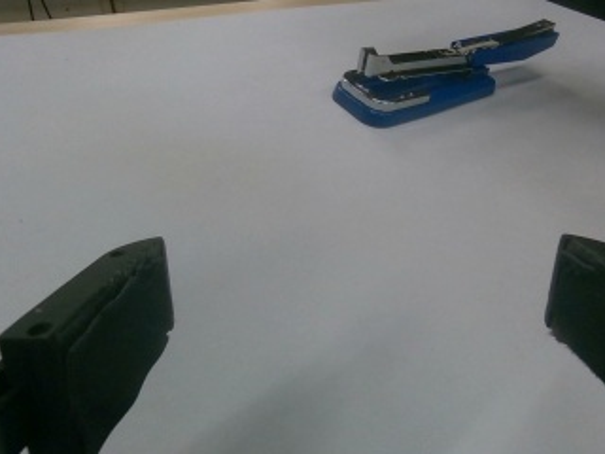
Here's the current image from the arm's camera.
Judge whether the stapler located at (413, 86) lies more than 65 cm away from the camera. no
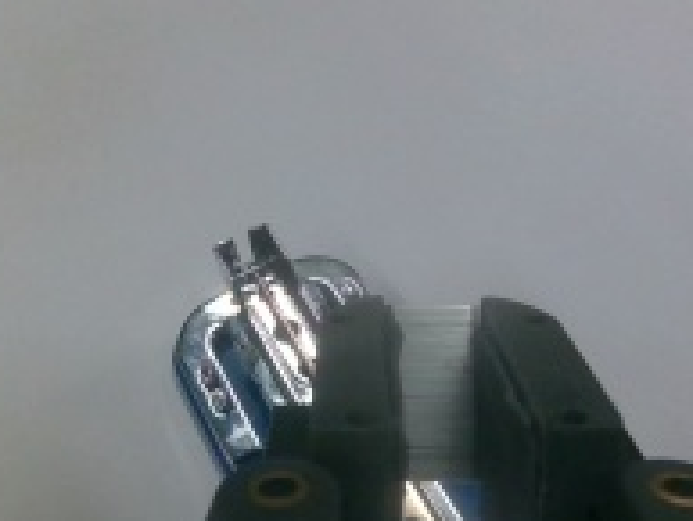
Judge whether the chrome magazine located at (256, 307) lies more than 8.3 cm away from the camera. yes
